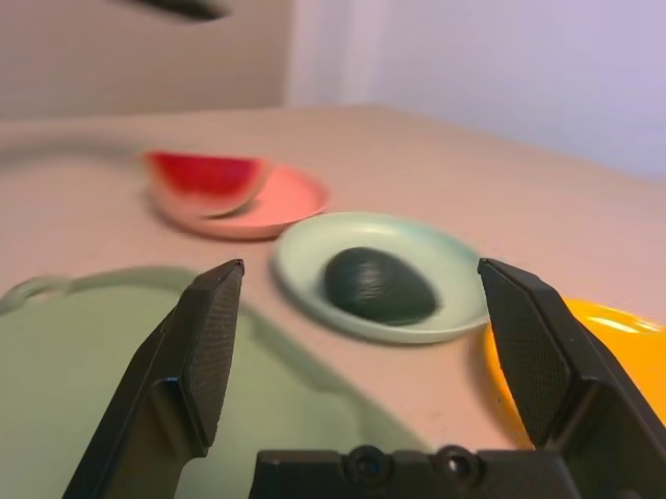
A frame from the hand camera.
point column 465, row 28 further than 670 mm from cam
yep

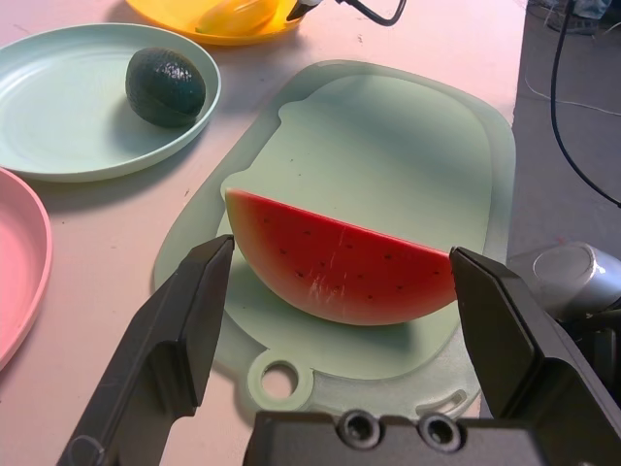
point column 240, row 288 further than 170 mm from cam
yep

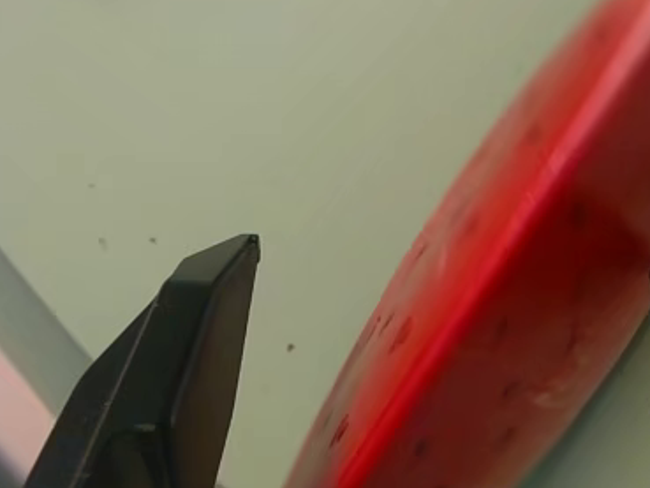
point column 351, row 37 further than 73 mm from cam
yep

